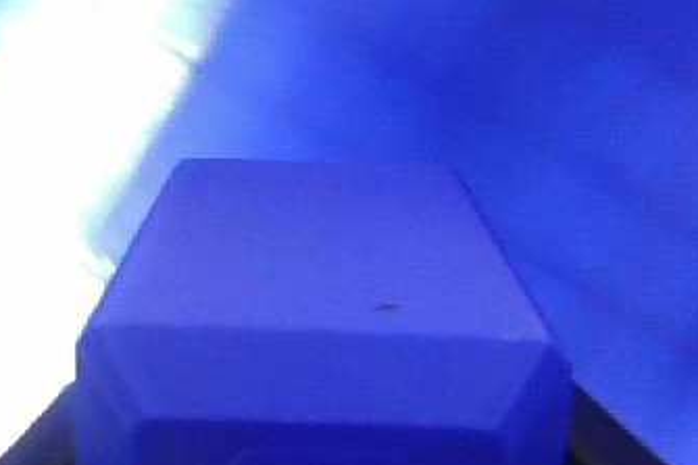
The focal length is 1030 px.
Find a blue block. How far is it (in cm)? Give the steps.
Pixel: (315, 353)
Endpoints: (76, 445), (563, 445)
Apparent span = 563 - 76 = 487 px
Actual span ≈ 4.4 cm
Distance from the camera = focal length * actual span / apparent span = 1030 * 4.4 / 487 = 9.3 cm
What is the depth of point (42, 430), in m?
0.10
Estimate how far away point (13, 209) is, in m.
0.27
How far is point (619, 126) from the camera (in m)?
0.27
